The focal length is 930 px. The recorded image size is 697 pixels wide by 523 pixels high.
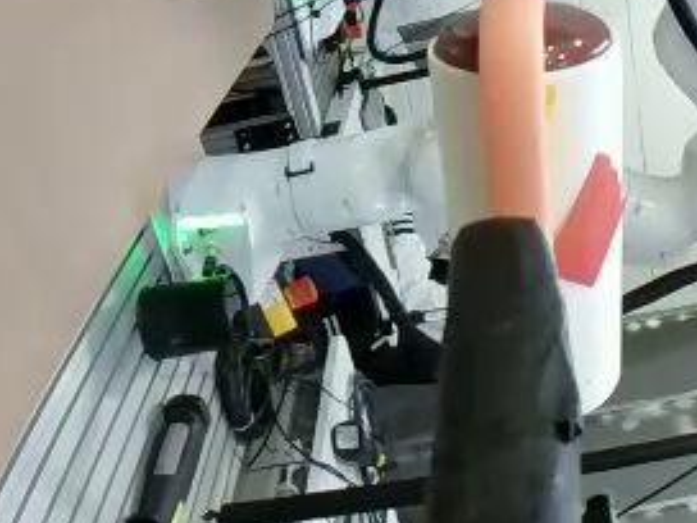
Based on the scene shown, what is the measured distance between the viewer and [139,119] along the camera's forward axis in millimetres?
656

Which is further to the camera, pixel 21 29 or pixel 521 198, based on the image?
pixel 21 29

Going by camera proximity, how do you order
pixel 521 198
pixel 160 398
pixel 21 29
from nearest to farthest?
pixel 521 198 < pixel 21 29 < pixel 160 398

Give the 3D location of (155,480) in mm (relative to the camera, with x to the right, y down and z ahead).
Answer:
(-195, 216, 894)

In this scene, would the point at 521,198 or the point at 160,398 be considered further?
the point at 160,398

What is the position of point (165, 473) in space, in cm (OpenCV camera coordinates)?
(-18.7, 21.1, 90.8)

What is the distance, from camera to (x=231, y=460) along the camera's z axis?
1.156 meters

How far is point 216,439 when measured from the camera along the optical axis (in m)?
1.105

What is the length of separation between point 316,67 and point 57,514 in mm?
1970

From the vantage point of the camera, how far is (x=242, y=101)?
2.473 metres

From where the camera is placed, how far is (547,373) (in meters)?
0.126

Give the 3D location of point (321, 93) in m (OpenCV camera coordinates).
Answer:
(-0.079, -0.469, 2.571)

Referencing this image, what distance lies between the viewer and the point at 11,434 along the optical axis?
1.379 feet

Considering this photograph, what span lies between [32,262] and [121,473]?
0.436 metres

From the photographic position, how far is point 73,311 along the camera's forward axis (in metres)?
0.512

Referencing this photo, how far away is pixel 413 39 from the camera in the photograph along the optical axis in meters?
2.842

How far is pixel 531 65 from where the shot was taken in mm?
166

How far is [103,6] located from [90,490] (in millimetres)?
423

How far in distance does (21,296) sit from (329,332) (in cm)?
105.2

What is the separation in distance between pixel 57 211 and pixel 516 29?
397 mm

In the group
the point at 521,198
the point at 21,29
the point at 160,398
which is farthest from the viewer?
the point at 160,398

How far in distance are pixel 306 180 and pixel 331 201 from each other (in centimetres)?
3.9
